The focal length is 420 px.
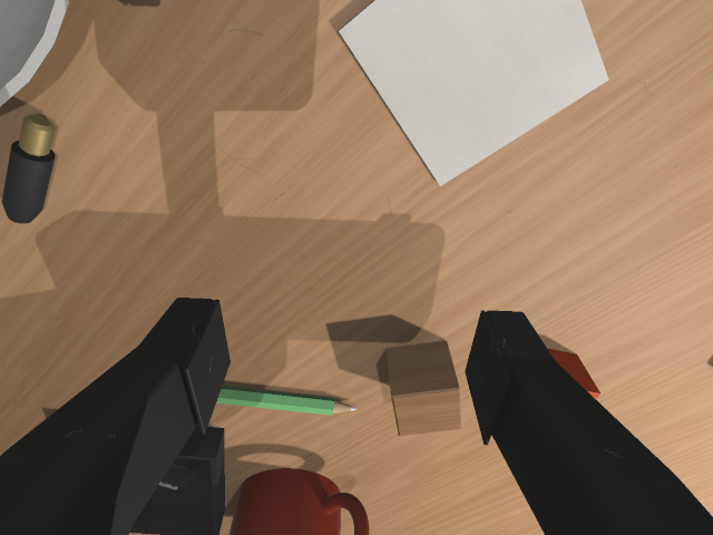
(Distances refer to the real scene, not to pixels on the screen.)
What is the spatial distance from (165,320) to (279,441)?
0.227m

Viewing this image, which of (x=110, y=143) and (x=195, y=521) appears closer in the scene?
(x=110, y=143)

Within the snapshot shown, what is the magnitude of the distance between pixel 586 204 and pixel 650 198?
28 millimetres

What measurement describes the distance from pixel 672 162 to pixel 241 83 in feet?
0.597

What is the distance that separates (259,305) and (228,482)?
0.180 m

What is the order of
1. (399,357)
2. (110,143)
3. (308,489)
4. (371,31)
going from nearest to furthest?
(371,31) < (110,143) < (399,357) < (308,489)

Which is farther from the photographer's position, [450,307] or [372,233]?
[450,307]

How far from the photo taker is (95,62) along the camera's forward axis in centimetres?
15.4

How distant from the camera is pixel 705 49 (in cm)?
15.4

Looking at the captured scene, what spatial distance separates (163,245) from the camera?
199mm

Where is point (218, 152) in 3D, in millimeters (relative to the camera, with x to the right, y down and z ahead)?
(-57, -48, 174)

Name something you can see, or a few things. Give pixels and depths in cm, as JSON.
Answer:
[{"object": "plug", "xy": [29, 169], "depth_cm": 16.3}, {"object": "pencil", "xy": [281, 400], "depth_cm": 25.3}, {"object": "tile", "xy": [474, 70], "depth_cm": 15.4}, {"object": "block", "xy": [423, 388], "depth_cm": 21.2}]

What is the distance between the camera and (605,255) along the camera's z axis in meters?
0.206

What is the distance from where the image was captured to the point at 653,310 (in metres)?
0.227

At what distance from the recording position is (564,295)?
220 mm

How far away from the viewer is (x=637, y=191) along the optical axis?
0.186 meters

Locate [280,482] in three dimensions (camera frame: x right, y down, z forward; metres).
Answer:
(-0.055, 0.154, 0.301)

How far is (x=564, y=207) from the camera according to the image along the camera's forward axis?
0.191m
